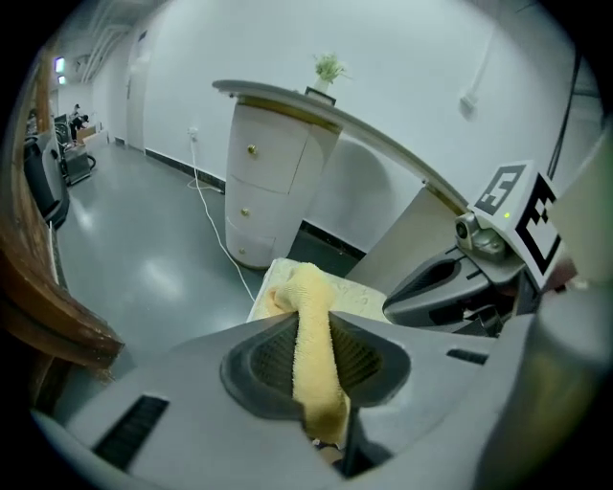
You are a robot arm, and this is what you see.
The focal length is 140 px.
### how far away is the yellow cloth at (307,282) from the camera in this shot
11.8 centimetres

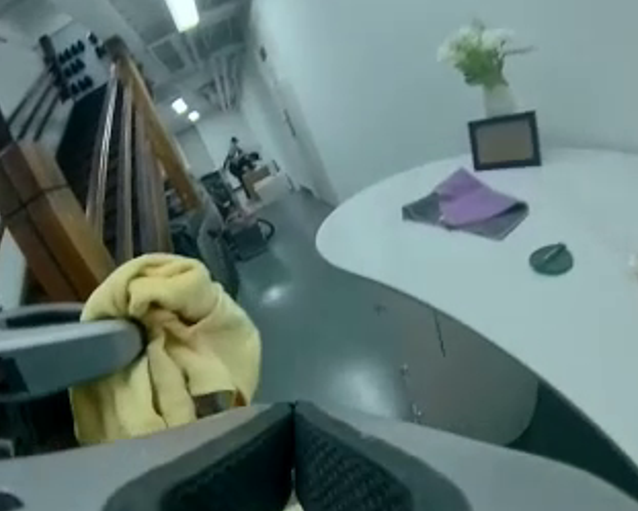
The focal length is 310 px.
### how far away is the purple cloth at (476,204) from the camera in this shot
51.9 centimetres

